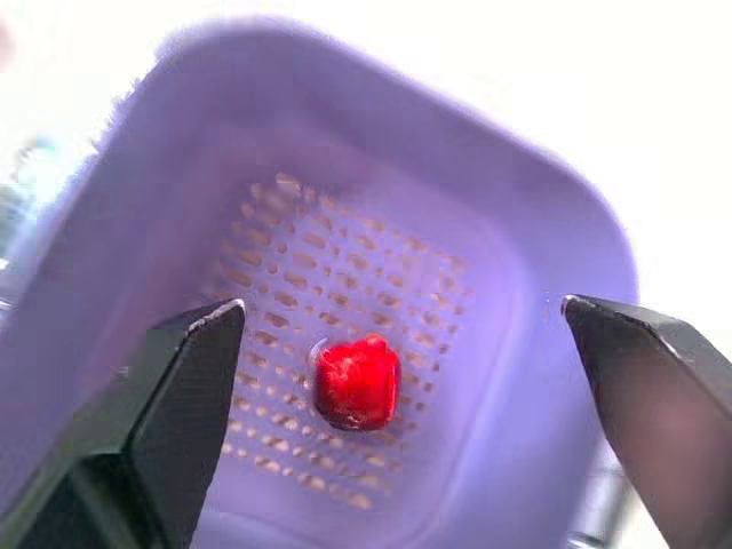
width of the single loose cherry	31 mm
